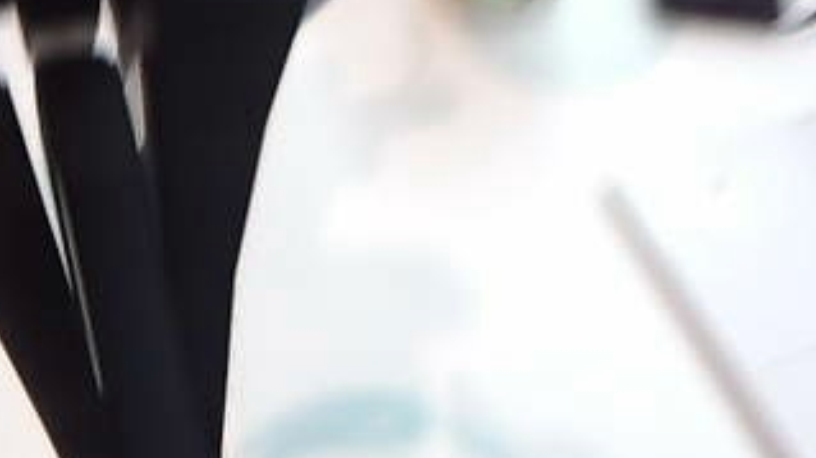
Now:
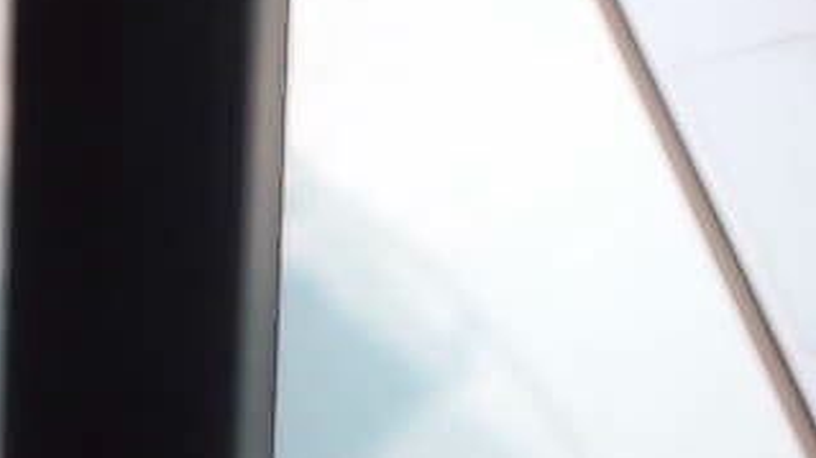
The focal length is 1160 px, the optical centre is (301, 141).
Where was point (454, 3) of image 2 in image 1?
[508, 322]
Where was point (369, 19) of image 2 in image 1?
[421, 347]
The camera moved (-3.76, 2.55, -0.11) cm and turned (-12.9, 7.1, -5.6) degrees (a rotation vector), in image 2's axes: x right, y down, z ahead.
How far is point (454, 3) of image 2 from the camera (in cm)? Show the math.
Match in image 1: (508, 322)
Lens distortion: small
With the camera's turn undone = (508, 322) rotated by (12.9, -7.1, 5.6) degrees = (355, 71)
Shift in x = 355 - 454 = -99 px
Pixels from centre = 355 - 301 = 54 px
Depth = (focal length * move right - pixels from centre * move ahead) / shift = (1160 * (-3.76) - 54 * (-0.11)) / (-99) = (-4361.6 - (-5.94)) / (-99) = -4355.66 / (-99) = 44.0 cm
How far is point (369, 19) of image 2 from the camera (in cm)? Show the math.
Match in image 1: (421, 347)
Lens distortion: small
With the camera's turn undone = (421, 347) rotated by (12.9, -7.1, 5.6) degrees = (268, 87)
Shift in x = 268 - 369 = -101 px
Pixels from centre = 268 - 301 = -33 px
Depth = (focal length * move right - pixels from centre * move ahead) / shift = (1160 * (-3.76) - (-33) * (-0.11)) / (-101) = (-4361.6 - 3.63) / (-101) = -4365.23 / (-101) = 43.2 cm
